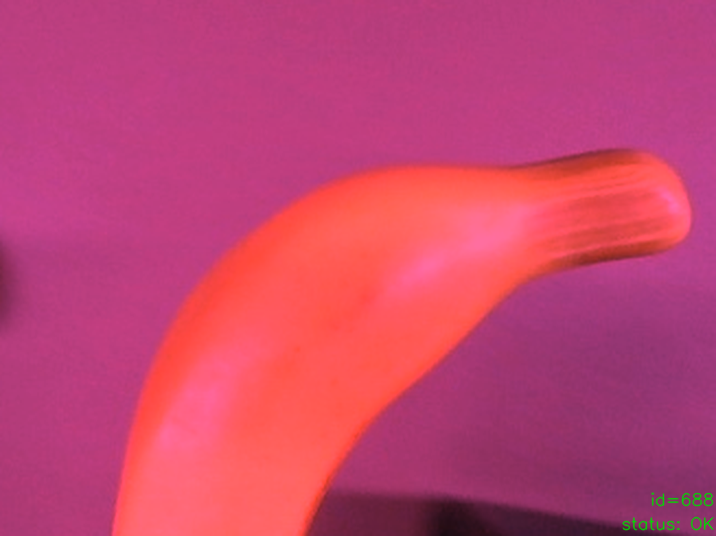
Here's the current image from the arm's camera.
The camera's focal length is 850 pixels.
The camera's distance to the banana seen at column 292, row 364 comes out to 126 mm.
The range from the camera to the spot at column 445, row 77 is 390 mm.
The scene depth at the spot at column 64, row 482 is 364 mm.
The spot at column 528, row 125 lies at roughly 395 mm from the camera.
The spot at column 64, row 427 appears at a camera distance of 364 mm.
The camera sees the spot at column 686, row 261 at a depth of 405 mm.
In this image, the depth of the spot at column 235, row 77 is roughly 378 mm.
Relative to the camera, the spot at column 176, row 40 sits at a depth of 374 mm.
